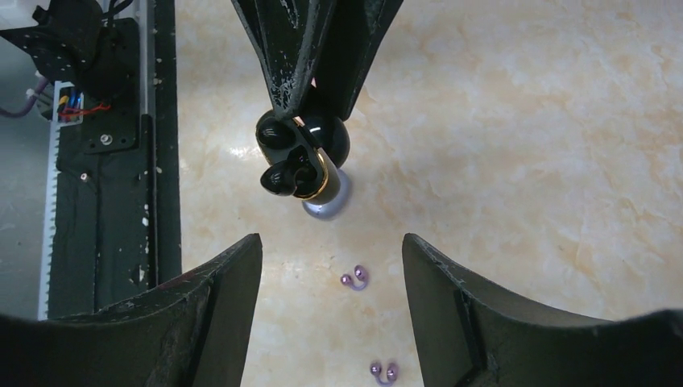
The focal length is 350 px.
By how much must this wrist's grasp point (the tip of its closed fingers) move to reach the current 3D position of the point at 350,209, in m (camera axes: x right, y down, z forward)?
(0.015, -0.005, 0.267)

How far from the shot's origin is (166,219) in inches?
16.78

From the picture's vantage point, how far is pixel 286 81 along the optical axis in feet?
0.46

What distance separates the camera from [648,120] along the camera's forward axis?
428mm

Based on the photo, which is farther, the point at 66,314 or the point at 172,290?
the point at 66,314

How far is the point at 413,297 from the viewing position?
0.13 m

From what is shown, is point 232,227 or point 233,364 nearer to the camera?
point 233,364

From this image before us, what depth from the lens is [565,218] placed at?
1.321 feet

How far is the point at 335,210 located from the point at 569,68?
0.36 meters

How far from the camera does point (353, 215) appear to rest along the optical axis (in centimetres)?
41.4

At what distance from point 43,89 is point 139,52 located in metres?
0.14

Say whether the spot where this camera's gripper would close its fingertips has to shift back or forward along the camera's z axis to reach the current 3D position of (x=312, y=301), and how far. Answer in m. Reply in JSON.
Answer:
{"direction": "forward", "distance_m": 0.243}

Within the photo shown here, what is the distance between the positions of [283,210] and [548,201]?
1.029ft

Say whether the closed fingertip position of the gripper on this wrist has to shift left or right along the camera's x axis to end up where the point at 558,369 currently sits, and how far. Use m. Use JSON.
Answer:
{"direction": "right", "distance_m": 0.036}

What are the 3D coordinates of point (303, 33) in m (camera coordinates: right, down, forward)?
(-0.015, -0.062, 0.132)

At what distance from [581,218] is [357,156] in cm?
27.2

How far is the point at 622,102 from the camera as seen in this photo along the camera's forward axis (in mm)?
435

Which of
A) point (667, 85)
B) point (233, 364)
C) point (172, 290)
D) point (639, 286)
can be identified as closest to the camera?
point (172, 290)

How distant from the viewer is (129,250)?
0.41 metres

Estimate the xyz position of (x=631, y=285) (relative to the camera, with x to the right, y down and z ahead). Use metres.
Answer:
(0.321, 0.099, 0.382)

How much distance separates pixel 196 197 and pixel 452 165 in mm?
317

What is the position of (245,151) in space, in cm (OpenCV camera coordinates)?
(-12.2, -5.6, 44.0)

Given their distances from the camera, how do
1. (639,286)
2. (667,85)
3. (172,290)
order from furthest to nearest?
(667,85)
(639,286)
(172,290)

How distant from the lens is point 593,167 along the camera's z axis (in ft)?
1.37

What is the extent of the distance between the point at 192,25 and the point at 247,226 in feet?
1.00

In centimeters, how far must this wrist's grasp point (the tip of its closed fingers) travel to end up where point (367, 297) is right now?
26.1

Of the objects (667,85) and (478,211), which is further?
(667,85)
